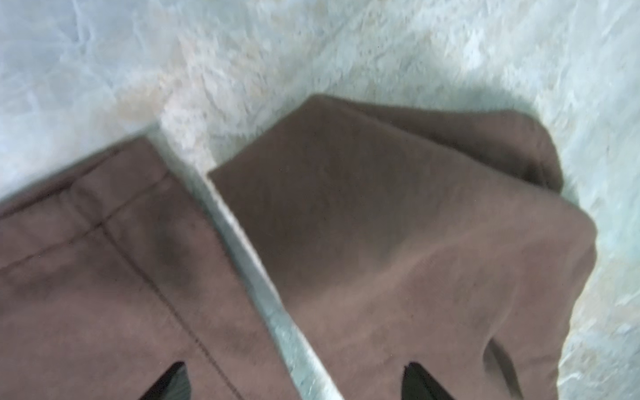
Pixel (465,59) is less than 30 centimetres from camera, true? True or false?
True
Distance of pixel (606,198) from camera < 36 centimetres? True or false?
True
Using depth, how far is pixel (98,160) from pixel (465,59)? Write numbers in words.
Sixteen centimetres
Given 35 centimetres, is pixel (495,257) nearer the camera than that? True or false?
True
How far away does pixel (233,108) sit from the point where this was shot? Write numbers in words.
Ten centimetres
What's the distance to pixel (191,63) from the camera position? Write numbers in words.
Nine centimetres
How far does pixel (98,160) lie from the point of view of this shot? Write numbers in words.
Nine centimetres
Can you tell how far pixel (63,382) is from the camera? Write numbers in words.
Ten centimetres
